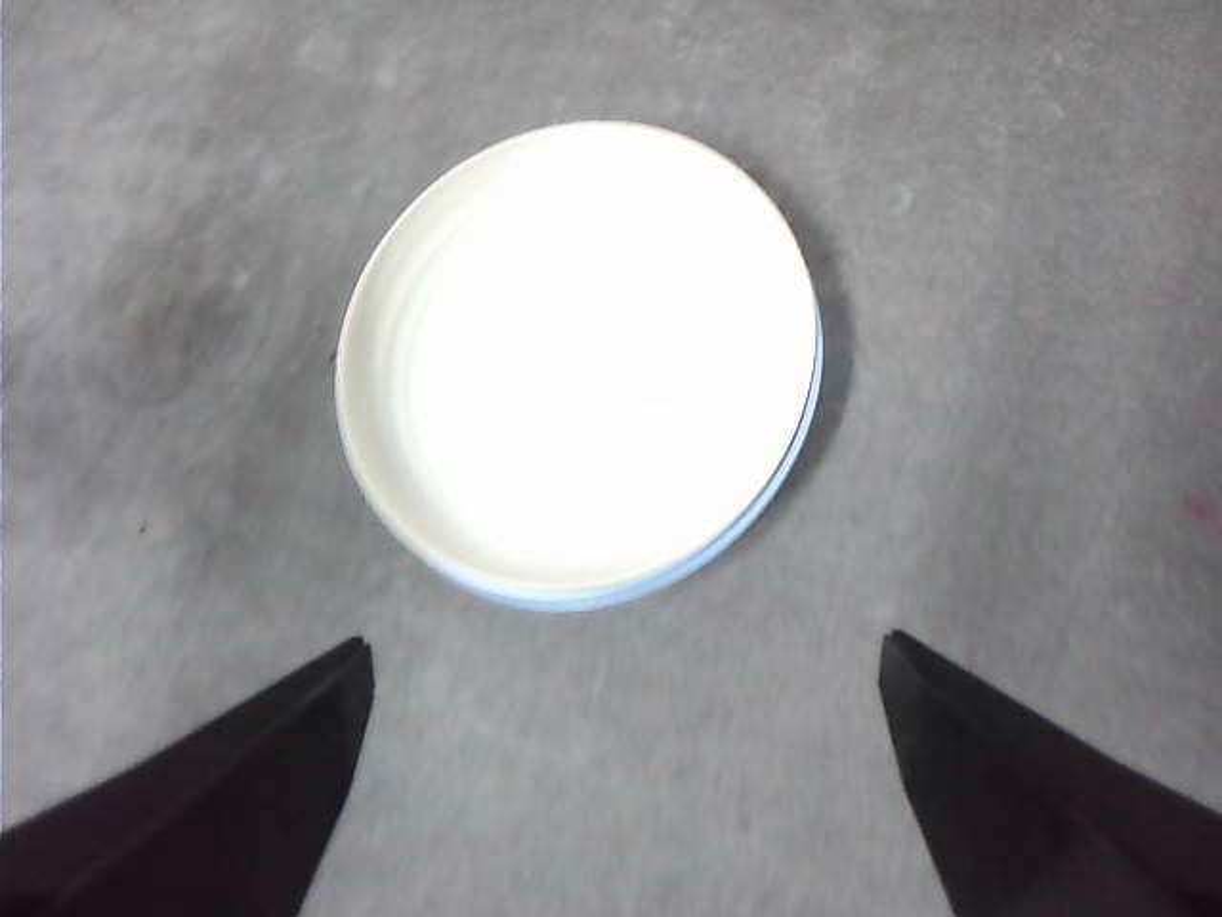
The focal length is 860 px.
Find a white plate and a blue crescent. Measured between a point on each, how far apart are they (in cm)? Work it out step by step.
White plate: pixel (583, 352), depth ≈ 38.3 cm
Blue crescent: pixel (734, 530), depth ≈ 32.5 cm
Offset in the image plane ≈ 9.6 cm
Depth offset = 38.3 - 32.5 = 5.8 cm
Distance = sqrt(offset in the image plane^2 + depth offset^2) = sqrt(9.6^2 + 5.8^2) = 11.2 cm
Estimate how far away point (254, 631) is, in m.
0.386
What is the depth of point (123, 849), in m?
0.072
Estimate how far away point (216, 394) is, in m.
0.435
